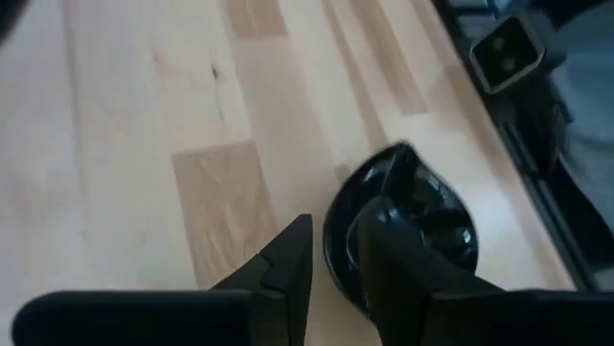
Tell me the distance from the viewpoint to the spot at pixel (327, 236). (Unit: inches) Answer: It's 6.1 inches away.
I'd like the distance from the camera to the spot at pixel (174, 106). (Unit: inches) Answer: That's 7.0 inches.
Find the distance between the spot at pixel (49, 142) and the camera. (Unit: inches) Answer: Approximately 6.1 inches.
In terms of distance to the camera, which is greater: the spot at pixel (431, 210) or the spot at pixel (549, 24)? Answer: Looks like the spot at pixel (549, 24).
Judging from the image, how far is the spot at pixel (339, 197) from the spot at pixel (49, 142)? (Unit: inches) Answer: Approximately 5.9 inches.
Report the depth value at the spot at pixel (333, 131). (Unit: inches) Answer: About 7.9 inches from the camera.
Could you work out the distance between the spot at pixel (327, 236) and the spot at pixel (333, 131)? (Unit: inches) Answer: Somewhere around 3.0 inches.
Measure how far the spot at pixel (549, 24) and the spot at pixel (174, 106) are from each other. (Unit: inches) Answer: Approximately 9.9 inches.
